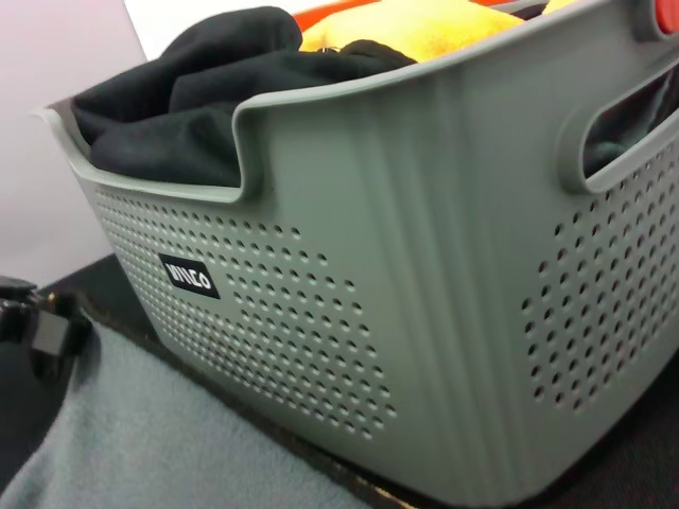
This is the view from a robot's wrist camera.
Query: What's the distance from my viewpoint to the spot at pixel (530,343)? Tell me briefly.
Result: From the viewpoint of this photo, the spot at pixel (530,343) is 24 centimeters away.
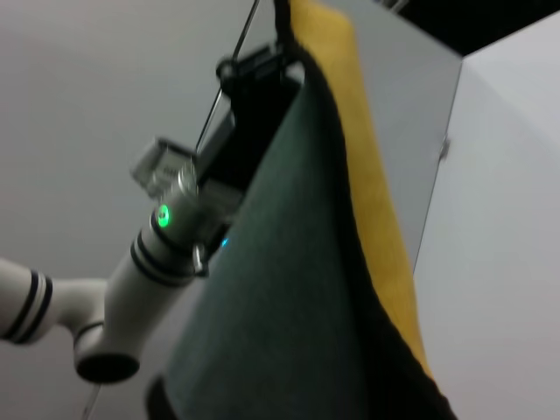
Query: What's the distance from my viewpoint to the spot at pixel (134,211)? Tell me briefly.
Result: From the viewpoint of this photo, the spot at pixel (134,211) is 68 centimeters away.
